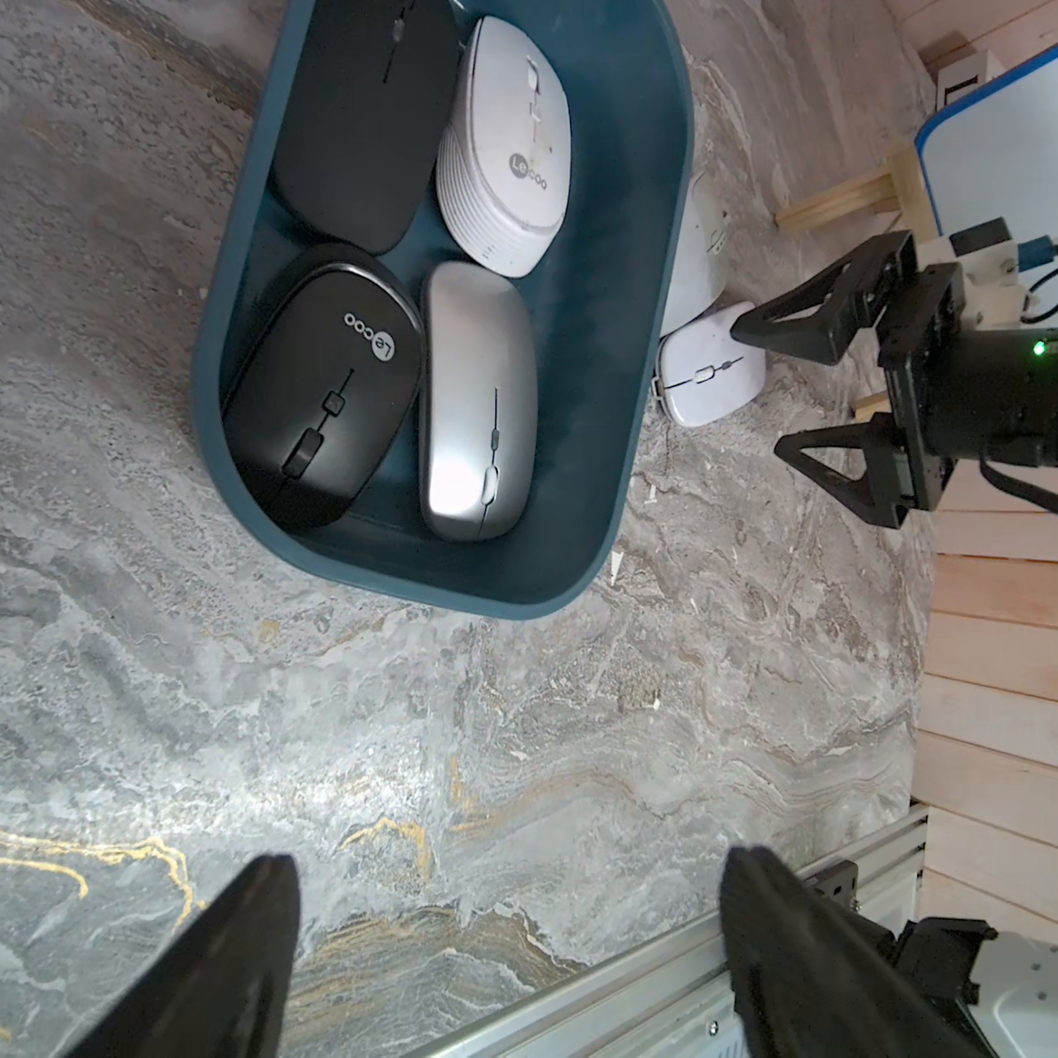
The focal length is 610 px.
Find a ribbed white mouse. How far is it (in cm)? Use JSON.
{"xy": [503, 147], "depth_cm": 24.1}
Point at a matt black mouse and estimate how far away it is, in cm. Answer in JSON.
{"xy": [361, 107], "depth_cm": 21.4}
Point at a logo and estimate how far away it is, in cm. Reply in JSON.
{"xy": [384, 346], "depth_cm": 21.4}
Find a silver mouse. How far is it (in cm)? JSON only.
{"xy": [475, 402], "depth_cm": 24.7}
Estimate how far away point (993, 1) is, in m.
0.558
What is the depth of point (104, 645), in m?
0.196
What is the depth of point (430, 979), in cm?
28.2
